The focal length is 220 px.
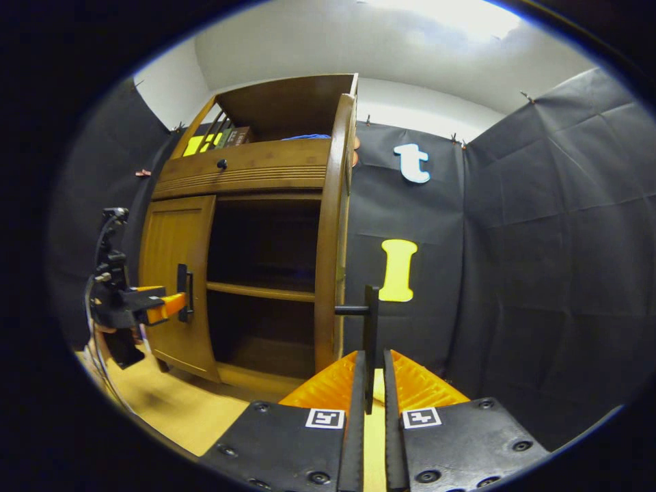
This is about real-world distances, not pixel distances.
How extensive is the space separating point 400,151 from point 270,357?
1216 millimetres

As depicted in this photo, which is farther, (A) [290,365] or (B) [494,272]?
(B) [494,272]

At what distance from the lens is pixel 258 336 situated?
803 millimetres

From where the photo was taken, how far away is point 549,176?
1.384 ft

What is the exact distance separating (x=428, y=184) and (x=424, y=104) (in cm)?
115.7

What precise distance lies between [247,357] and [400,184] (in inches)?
42.29

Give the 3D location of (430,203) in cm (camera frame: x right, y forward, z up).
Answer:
(49.8, 97.3, 24.1)

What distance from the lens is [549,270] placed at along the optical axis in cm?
42.0

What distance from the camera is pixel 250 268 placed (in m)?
0.80

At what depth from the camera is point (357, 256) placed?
3.202ft

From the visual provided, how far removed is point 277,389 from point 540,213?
3.427ft

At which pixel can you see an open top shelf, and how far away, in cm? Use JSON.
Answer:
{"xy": [274, 113], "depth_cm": 75.7}

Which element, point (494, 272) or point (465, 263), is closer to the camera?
point (494, 272)

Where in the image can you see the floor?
(165,403)

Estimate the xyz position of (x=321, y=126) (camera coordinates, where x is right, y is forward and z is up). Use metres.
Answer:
(-0.055, 0.845, 0.598)

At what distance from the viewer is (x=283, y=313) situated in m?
0.81

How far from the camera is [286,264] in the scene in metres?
0.80

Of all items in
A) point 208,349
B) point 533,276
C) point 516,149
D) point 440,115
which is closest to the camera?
point 208,349

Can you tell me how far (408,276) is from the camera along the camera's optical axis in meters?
0.94
